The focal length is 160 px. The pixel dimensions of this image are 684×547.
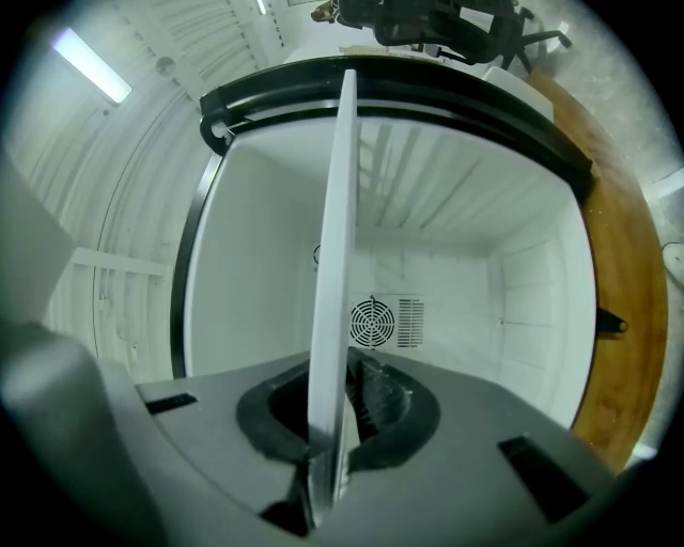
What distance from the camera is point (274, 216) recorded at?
0.619 feet

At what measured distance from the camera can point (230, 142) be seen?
11.7 centimetres

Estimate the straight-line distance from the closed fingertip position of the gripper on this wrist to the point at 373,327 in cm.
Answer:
19.0

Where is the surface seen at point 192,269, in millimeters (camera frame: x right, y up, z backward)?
(-113, 1, -98)

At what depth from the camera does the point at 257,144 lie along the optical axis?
4.96 inches

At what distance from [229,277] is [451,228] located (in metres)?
0.342

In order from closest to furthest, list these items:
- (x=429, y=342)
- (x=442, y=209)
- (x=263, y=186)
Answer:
(x=263, y=186) → (x=442, y=209) → (x=429, y=342)

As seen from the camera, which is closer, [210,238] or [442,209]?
[210,238]

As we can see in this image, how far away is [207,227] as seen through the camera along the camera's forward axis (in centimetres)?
10.6

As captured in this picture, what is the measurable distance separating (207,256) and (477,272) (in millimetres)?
436

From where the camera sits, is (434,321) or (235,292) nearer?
(235,292)

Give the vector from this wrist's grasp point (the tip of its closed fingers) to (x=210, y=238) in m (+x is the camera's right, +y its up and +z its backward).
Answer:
(-0.099, 0.080, -0.003)

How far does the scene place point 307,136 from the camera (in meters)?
0.124

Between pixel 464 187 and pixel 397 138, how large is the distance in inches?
4.49

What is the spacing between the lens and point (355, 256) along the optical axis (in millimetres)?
302

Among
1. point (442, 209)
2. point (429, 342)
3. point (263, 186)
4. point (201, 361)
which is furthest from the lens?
point (429, 342)

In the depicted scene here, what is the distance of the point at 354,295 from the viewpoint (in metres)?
0.292

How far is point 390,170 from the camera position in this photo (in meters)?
0.157

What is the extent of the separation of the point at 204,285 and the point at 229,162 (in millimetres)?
114

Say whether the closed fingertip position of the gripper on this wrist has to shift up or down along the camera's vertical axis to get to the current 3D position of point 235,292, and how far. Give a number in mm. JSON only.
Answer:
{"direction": "up", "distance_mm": 32}

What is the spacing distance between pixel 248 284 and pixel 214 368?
88 millimetres

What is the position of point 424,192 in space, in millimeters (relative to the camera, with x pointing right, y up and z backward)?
(111, 104, -186)

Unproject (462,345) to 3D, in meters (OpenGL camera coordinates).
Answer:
(0.246, -0.150, -0.264)

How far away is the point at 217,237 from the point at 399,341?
1.009 ft

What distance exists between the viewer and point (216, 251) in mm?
116

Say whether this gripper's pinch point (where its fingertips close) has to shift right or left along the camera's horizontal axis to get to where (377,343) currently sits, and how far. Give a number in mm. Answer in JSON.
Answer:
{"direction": "right", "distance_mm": 74}

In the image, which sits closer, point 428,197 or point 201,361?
point 201,361
